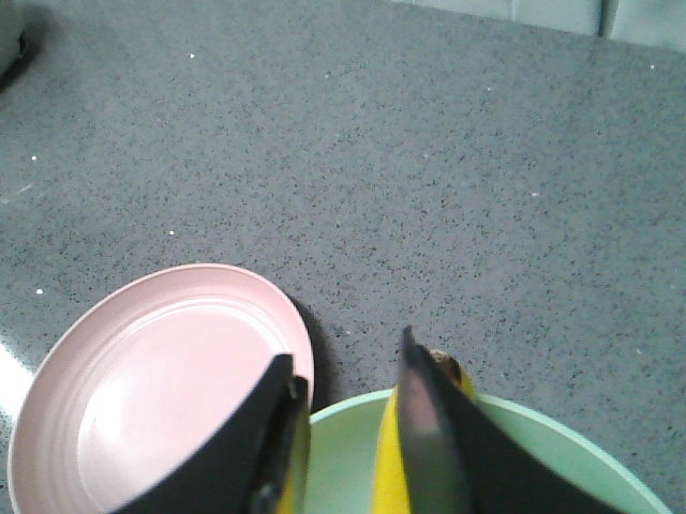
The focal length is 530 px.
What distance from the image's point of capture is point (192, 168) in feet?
1.65

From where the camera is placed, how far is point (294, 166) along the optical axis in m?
0.47

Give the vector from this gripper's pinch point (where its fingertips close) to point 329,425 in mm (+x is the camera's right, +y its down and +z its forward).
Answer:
(-7, 46, 112)

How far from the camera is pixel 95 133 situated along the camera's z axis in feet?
1.88

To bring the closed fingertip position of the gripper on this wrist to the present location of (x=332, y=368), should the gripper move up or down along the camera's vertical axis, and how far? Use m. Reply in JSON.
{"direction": "down", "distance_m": 0.049}

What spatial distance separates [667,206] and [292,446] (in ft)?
1.23

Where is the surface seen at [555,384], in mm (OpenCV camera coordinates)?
(126, 82, 311)

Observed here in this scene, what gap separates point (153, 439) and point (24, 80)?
1.820 feet

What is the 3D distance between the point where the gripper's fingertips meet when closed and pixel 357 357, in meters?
0.23

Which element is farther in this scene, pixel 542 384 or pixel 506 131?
pixel 506 131

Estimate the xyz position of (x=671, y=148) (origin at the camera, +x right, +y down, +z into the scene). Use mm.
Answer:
(250, -73, 401)

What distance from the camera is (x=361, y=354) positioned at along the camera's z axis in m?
0.34

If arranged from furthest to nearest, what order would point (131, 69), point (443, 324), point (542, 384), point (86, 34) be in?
point (86, 34) > point (131, 69) > point (443, 324) > point (542, 384)

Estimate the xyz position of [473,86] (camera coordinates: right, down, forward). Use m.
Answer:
(0.124, -0.147, 0.492)

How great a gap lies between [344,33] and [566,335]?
0.42 m

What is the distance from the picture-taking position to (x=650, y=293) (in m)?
0.33

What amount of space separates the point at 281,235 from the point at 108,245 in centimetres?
15.7

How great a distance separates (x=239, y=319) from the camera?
1.224ft

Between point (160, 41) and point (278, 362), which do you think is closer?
point (278, 362)

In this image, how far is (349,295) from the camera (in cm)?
37.7

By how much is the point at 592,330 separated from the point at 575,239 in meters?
0.07

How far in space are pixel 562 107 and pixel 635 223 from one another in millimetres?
133

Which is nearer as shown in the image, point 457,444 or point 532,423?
point 457,444

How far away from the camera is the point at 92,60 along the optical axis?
67.4 centimetres

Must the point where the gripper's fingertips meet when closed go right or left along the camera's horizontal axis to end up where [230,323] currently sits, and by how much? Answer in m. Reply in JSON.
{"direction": "left", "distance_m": 0.080}

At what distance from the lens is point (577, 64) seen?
480mm

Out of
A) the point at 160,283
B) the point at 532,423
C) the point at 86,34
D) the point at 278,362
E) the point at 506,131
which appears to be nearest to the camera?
the point at 278,362
